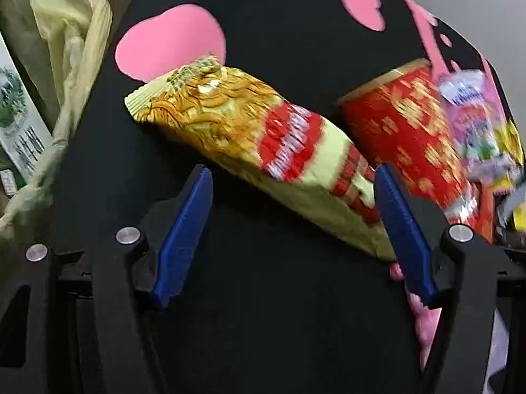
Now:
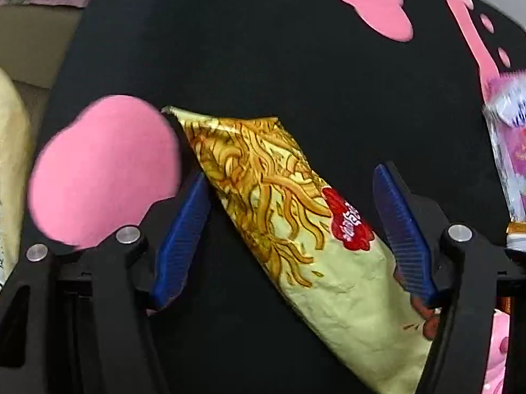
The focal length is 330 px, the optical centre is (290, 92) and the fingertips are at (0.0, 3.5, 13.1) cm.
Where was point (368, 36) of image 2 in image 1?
[350, 23]
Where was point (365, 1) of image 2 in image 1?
[352, 0]
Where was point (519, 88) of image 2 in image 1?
[461, 79]
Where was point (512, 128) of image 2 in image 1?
[453, 106]
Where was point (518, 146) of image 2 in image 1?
[457, 118]
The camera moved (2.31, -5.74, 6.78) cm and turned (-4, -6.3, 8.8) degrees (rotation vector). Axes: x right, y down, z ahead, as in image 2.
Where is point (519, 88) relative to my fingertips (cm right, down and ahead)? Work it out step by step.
Same point in image 1: (461, 79)
Lens distortion: too large to triangulate
Depth ≈ 20.0 cm
Right of the camera ≈ 16.9 cm
Down from the camera ≈ -0.3 cm
Offset = (right, down, depth) - fingertips = (16.9, -0.3, 20.0) - (0.0, 3.5, 13.1) = (16.9, -3.8, 6.9) cm
Between the fingers? no
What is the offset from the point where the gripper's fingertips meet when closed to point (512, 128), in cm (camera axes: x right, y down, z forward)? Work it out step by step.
Same point in image 1: (453, 106)
Lens distortion: too large to triangulate
Depth ≈ 19.3 cm
Right of the camera ≈ 15.7 cm
Down from the camera ≈ 2.6 cm
Offset = (right, down, depth) - fingertips = (15.7, 2.6, 19.3) - (0.0, 3.5, 13.1) = (15.7, -0.9, 6.2) cm
Between the fingers? no
